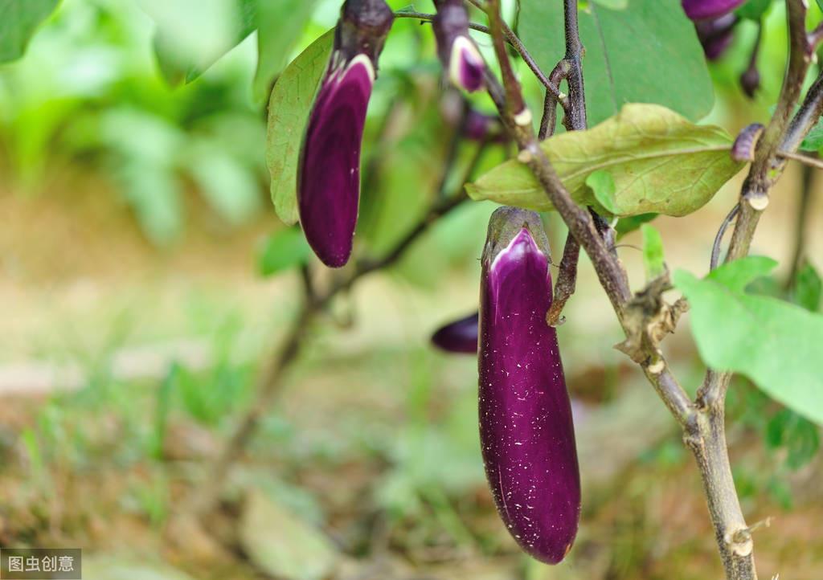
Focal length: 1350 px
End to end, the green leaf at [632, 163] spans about fourteen centimetres.
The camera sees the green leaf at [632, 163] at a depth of seventy-three centimetres.
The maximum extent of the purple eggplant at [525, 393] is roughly twenty centimetres.
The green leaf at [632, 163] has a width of six centimetres.
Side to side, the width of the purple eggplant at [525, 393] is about five centimetres.
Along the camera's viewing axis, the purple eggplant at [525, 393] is seventy-seven centimetres out.
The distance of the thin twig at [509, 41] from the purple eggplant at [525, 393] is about twenty centimetres.
